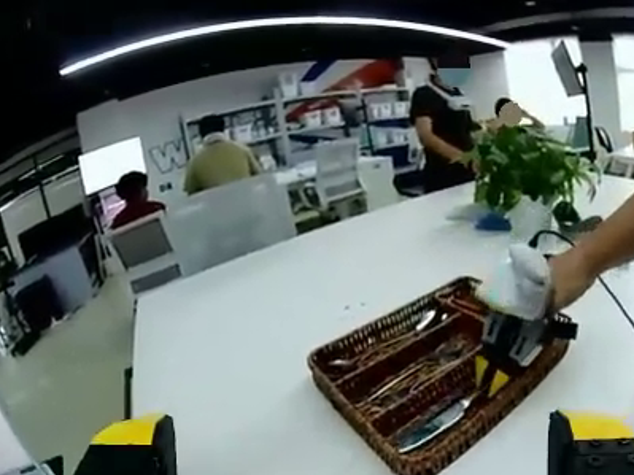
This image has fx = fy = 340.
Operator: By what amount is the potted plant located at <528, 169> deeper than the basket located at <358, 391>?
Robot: 0.293 m
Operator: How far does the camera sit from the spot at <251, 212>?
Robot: 1.259 m
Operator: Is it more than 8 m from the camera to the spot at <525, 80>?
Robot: nope
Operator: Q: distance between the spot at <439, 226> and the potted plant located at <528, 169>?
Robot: 0.385 m
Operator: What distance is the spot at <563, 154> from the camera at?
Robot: 0.646 m
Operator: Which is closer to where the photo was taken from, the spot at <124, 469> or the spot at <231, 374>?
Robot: the spot at <124, 469>
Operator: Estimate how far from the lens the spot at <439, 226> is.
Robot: 1.053 m
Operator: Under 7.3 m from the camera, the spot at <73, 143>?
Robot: yep
